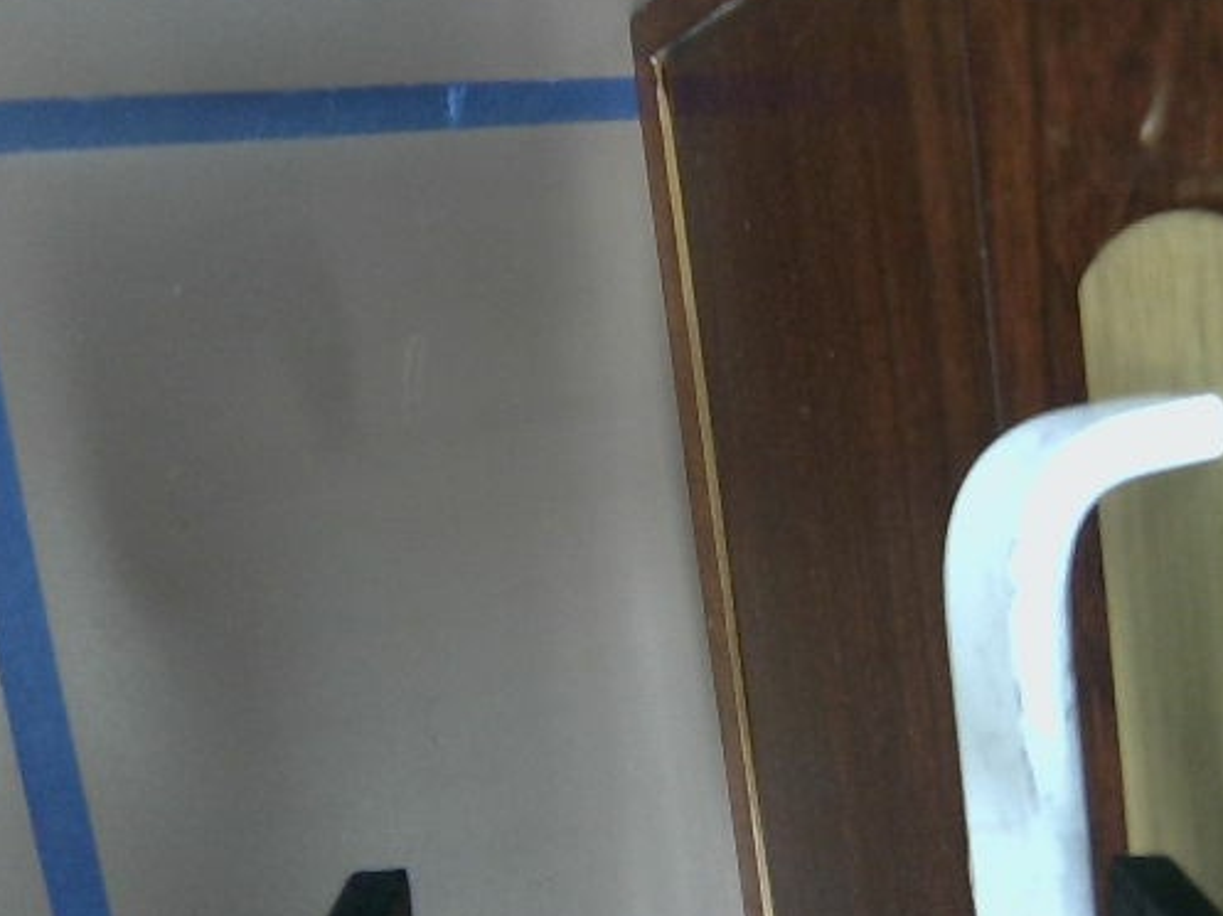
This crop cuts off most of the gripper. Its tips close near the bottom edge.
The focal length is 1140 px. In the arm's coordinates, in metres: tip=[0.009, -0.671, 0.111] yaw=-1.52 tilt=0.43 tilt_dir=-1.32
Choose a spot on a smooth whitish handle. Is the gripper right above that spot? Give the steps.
Smooth whitish handle: at (1032, 488)
Spot straight below the gripper: (528, 724)
Offset right in the image ≈ 0.009 m
Offset up in the image ≈ 0.058 m
Image right, in the arm's axes = (cos(yaw), sin(yaw)) = (cos(-1.52), sin(-1.52)) = (0.051, -0.999)
Image up, in the arm's axes = (-sin(yaw), cos(yaw)) = (0.999, 0.051)
Move = offset right × image right + offset up × image up = 0.009 × (0.051, -0.999) + 0.058 × (0.999, 0.051) = (0.058, -0.006) m
Goal = tip + move = (0.009, -0.671) + (0.058, -0.006) = (0.067, -0.677) m
Distance to move = √(0.058² + (-0.006)²) = 0.058 m
Lined up (within 0.02 m)? 0.058 ≥ 0.02, so no
